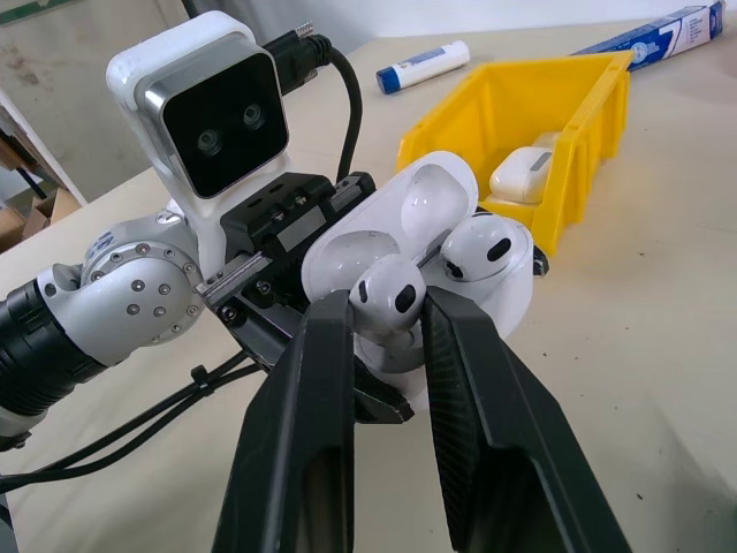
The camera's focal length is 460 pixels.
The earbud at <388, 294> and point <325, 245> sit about 3.6 cm from each other.
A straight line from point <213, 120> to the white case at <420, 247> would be 7.8 cm long.
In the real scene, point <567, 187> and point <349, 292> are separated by 27.5 cm, point to point.
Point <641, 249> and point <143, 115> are 31.0 cm apart.
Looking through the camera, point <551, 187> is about 30.3 cm away.
